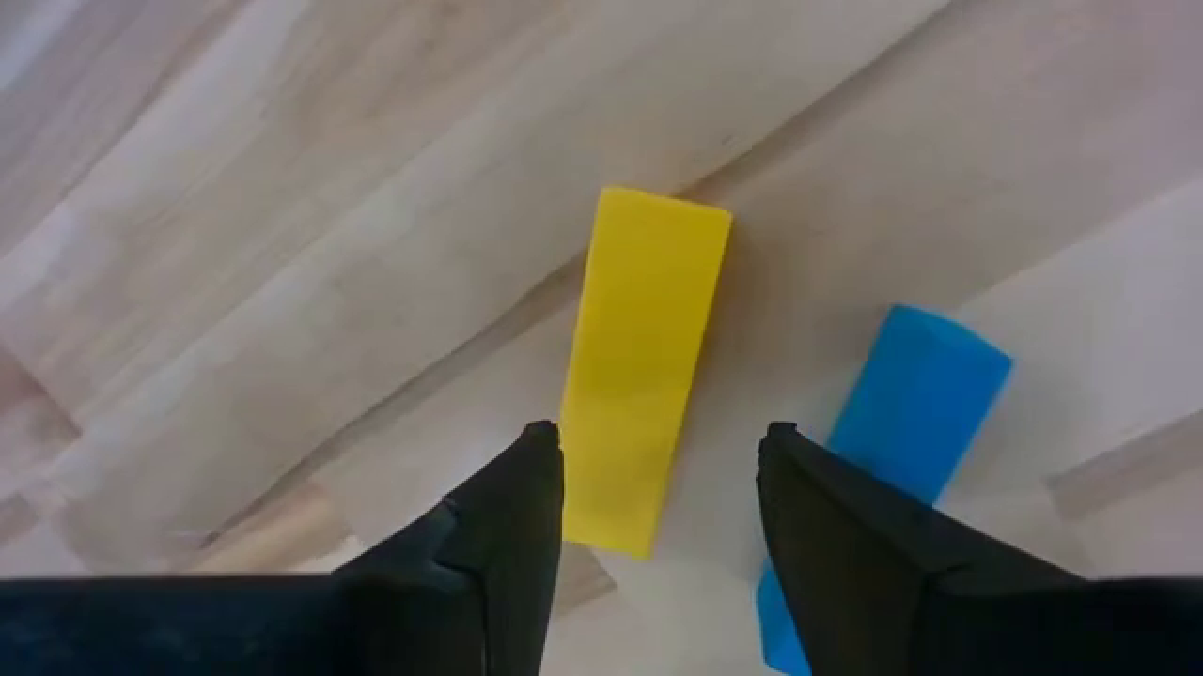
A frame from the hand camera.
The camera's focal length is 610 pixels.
To set a block down between the blue block at <933, 376> and the yellow block at <658, 245> in the image, which side of the yellow block at <658, 245> should it go on, right or left?
right
In image coordinates where x increases rightward, what sign, negative or positive, does the horizontal displacement from the blue block at <933, 376> to the yellow block at <658, 245> have?
negative
